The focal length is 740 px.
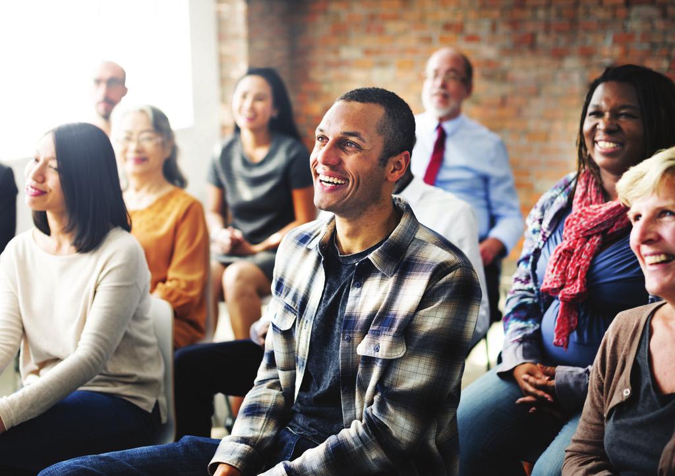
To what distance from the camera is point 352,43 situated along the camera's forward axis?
5574mm

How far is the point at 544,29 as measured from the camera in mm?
5180

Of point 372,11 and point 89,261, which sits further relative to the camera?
point 372,11

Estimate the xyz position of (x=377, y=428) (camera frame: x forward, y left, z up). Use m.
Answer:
(1.46, -0.08, -0.38)

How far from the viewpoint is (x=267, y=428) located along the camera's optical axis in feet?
5.40

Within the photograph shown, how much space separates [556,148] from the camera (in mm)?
5352

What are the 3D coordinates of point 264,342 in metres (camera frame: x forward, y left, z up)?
(2.19, 0.22, -0.31)

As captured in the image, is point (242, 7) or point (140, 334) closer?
point (140, 334)

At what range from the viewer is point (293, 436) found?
5.29 feet

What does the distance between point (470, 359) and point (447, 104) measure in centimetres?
132

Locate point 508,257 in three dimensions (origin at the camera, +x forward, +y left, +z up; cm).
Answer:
(555, -128, -15)

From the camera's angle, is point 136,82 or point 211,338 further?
point 136,82

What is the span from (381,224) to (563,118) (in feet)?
13.2

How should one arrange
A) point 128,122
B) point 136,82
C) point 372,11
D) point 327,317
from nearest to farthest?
point 327,317 < point 128,122 < point 136,82 < point 372,11

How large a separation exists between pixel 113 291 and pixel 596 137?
1.35 m

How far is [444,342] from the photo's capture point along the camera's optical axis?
1486 millimetres

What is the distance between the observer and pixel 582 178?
6.84 ft

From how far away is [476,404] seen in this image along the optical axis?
1.95 metres

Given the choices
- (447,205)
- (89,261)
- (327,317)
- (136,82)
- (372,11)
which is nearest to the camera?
(327,317)

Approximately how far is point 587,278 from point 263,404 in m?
0.89

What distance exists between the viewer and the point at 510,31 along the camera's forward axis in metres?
5.24

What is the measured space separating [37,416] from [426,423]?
97 centimetres

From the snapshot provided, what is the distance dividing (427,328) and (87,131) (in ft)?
3.61
